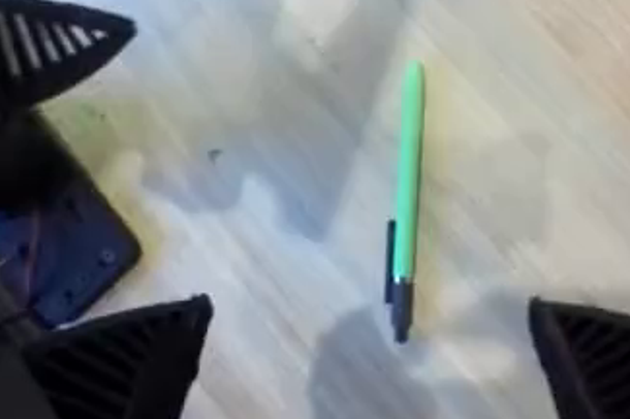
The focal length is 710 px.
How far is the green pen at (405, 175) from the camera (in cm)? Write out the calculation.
Real span ≈ 14.4 cm
Edges: (396, 340), (412, 63)
Apparent span = sqrt((412 - 396)^2 + (340 - 63)^2) = 277 px
Distance from the camera = focal length * real span / apparent span = 710 * 14.4 / 277 = 36.9 cm
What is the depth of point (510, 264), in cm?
36.1
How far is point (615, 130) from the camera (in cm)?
35.1
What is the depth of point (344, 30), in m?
0.39
